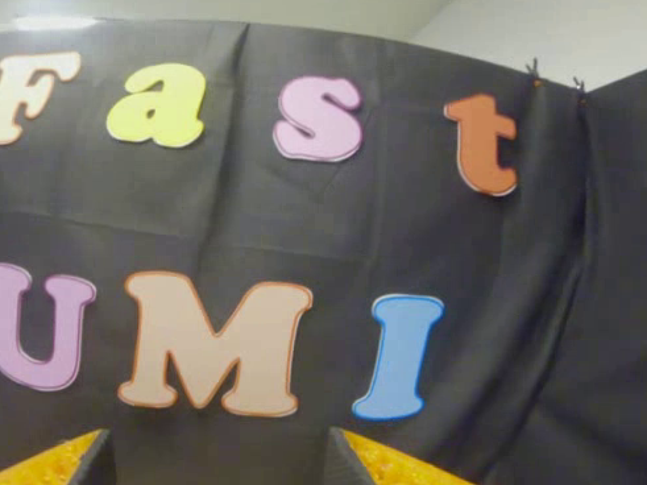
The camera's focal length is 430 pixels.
[request] depth from camera for the surface at x=83, y=336
Answer in metres. Roughly is fine.
[reply] 0.73 meters
[request] Depth reading at the surface at x=365, y=228, in metres? Roughly is fine.
[reply] 0.87 meters
[request] What's the range from the camera to the surface at x=79, y=125, in metres? Roughly is fine.
[reply] 0.80 meters
[request] What is the Euclidean distance between the surface at x=45, y=330 and the surface at x=195, y=483, in metres? Roughly is fine.
[reply] 0.50 meters
[request] Report the point-to-point distance between the surface at x=83, y=336 and the surface at x=365, y=228. Answer in metres. Roughly is fine.
[reply] 0.64 meters
[request] Camera distance of the surface at x=50, y=183, in metres? Roughly is fine.
[reply] 0.76 meters
[request] Depth of the surface at x=195, y=483 from the viewer, in metres? Roughly is fine.
[reply] 0.74 meters
[request] How far is the surface at x=50, y=183 to the surface at x=79, y=125, in metres? Roughly is fine.
[reply] 0.17 meters
